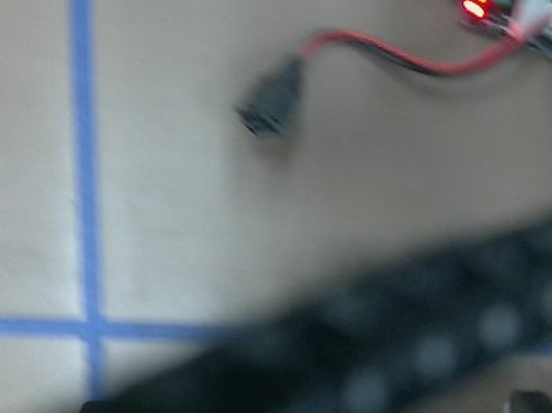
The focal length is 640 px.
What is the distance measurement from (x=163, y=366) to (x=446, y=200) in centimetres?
16.3

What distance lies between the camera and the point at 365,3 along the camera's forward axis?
29.5cm

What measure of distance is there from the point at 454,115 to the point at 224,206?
0.387 ft

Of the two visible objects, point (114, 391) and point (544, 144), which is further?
point (114, 391)

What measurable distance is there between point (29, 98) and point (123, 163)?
0.177ft

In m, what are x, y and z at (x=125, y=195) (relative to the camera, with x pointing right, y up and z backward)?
(-0.073, 0.005, -0.310)

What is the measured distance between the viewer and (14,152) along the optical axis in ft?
1.003

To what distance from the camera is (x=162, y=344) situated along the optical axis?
0.325 m

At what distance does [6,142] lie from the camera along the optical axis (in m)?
0.305

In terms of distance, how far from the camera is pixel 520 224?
316 mm

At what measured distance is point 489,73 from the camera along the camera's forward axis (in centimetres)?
30.2

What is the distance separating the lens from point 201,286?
320mm

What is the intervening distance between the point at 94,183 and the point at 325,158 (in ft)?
0.369

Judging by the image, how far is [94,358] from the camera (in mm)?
326

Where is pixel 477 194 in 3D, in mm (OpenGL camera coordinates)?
(97, 6, -313)

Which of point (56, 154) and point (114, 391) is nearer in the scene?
point (56, 154)

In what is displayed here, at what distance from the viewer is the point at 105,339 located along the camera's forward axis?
0.324 m

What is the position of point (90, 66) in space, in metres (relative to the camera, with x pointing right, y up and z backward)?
(-0.088, 0.066, -0.298)

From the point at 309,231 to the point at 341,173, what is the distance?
0.032m

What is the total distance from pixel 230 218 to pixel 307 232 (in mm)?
38

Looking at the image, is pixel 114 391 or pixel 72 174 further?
pixel 114 391
